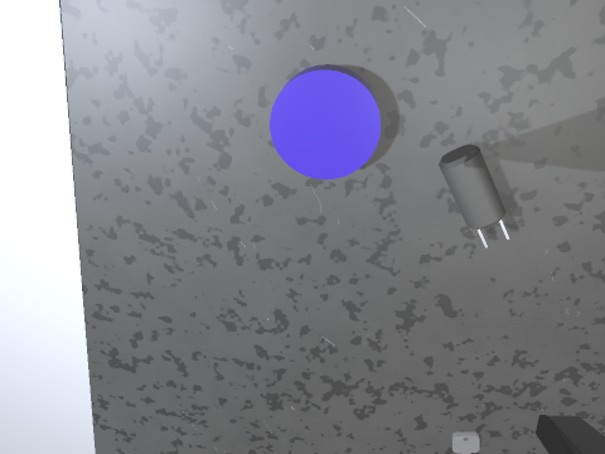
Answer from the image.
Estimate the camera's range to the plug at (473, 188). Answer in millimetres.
I'd say 244 mm.
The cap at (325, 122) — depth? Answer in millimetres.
It's 238 mm away.
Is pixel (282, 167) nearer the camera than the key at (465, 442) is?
Yep.
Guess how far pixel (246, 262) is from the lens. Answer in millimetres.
Somewhere near 306 mm.
